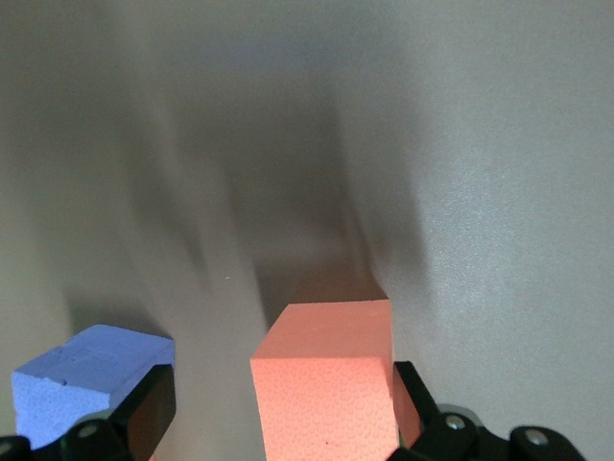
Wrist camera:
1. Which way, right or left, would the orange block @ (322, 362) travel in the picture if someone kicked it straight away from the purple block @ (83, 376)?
right
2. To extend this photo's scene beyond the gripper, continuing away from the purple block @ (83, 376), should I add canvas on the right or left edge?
right
